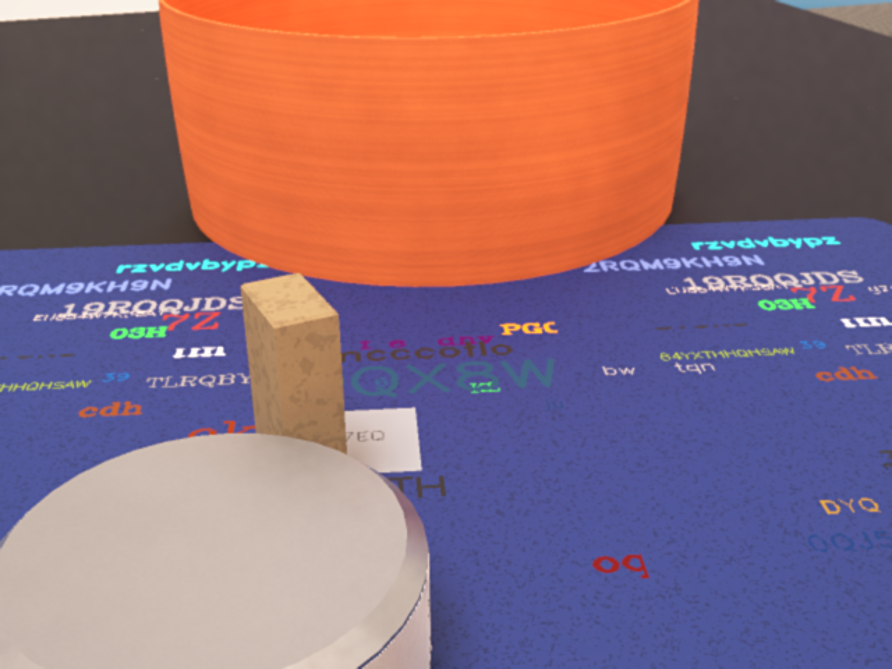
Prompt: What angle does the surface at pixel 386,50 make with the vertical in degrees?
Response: 0 deg.

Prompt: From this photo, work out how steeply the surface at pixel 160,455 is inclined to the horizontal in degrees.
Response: 0 deg.

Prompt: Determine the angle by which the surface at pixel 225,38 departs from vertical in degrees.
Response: 0 deg.

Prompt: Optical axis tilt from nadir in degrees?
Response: 63 deg.

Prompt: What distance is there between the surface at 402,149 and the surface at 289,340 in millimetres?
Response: 136 mm.

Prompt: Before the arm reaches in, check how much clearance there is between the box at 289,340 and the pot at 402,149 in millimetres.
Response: 107 mm.

